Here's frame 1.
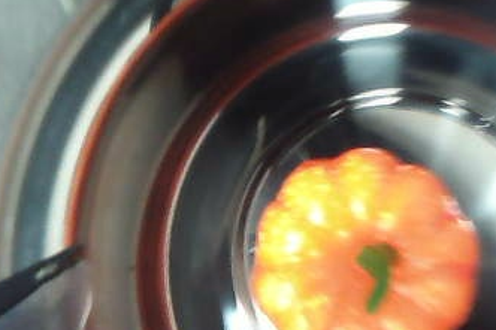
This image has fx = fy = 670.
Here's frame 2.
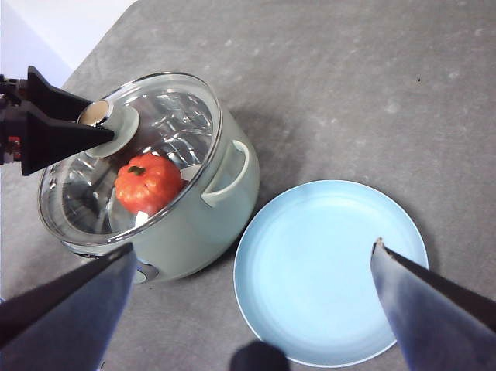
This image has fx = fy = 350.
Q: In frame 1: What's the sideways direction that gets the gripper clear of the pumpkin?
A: left
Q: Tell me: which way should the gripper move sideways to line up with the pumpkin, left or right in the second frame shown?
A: left
